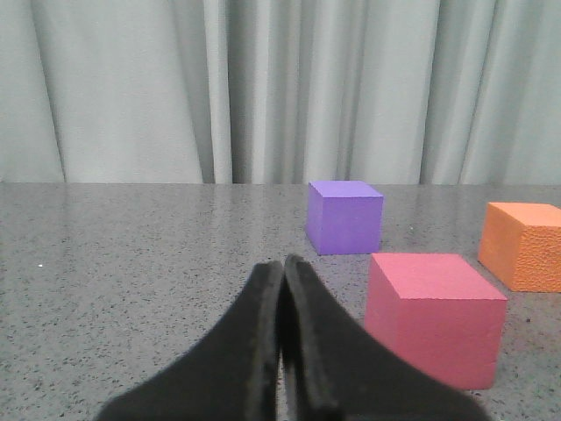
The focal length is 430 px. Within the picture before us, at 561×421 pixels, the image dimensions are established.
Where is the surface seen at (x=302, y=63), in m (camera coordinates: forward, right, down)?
(0.660, 0.033, -0.195)

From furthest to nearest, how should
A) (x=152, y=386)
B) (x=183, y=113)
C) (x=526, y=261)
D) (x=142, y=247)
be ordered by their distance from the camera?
(x=183, y=113) > (x=142, y=247) > (x=526, y=261) > (x=152, y=386)

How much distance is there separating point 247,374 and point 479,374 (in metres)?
0.229

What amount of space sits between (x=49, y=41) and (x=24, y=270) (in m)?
0.366

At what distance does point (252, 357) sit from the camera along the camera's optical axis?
71 millimetres

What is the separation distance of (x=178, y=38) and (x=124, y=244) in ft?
1.059

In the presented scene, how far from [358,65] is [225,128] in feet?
0.752

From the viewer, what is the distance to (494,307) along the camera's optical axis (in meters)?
0.234

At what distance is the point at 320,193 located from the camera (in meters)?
0.417

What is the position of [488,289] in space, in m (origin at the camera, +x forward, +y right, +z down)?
(0.243, 0.116, 0.055)

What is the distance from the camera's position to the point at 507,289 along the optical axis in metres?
0.369

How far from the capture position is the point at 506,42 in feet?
2.153

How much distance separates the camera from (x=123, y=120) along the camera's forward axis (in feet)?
2.055

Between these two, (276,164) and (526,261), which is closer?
(526,261)

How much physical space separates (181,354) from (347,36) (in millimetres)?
519

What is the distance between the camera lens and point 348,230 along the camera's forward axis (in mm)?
417

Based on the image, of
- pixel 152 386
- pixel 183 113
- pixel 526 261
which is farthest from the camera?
pixel 183 113

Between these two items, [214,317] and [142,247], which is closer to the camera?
[214,317]

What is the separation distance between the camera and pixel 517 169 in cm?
75.0

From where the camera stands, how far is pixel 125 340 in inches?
11.07

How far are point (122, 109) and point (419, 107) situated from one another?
445 mm

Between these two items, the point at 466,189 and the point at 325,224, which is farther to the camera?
the point at 466,189

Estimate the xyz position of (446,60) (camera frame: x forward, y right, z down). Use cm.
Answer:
(67.4, 25.8, -20.4)
